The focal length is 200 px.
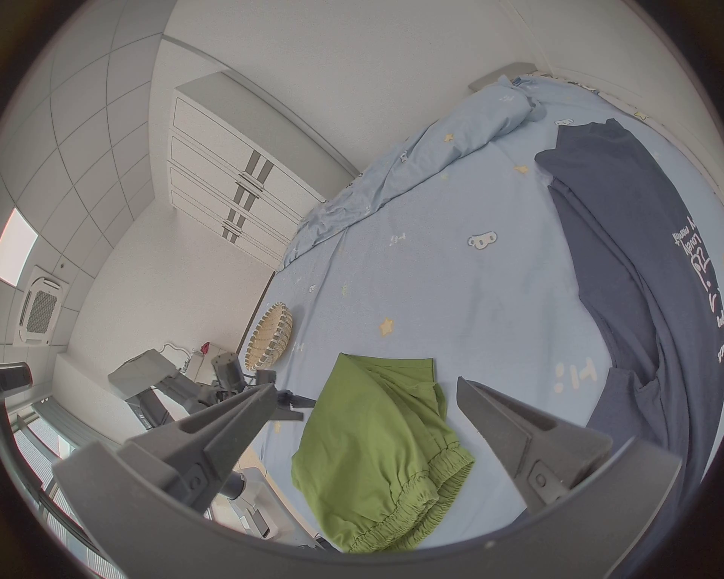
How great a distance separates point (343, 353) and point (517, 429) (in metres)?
0.402

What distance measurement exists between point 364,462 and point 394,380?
12.5 cm

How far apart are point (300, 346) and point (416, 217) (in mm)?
502

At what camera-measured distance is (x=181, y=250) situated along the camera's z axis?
2.514 metres

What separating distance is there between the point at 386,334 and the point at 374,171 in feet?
2.382

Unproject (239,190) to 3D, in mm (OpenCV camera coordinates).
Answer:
(-1069, -883, 1435)

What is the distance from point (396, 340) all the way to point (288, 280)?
2.919 feet

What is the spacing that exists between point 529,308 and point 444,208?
1.011 feet

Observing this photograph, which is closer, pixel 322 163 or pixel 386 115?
pixel 386 115

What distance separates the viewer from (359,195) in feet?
2.446

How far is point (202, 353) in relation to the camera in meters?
2.629

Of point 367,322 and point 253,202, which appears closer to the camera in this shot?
point 367,322

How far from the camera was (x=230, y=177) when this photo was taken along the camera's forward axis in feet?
4.331

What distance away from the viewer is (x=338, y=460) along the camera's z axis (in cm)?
23.4

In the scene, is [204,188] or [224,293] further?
[224,293]

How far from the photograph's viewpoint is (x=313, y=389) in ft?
1.408

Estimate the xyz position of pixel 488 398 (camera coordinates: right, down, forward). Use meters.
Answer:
(0.050, 0.042, 0.063)

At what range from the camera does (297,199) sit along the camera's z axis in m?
1.445

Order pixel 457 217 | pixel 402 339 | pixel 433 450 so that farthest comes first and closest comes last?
pixel 457 217, pixel 402 339, pixel 433 450

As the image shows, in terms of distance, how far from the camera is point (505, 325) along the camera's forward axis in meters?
0.218

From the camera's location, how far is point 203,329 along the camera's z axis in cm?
270.7

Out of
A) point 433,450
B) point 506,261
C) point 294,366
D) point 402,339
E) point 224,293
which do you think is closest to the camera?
point 433,450

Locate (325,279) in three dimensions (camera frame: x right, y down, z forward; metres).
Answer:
(-0.125, -0.041, 0.690)
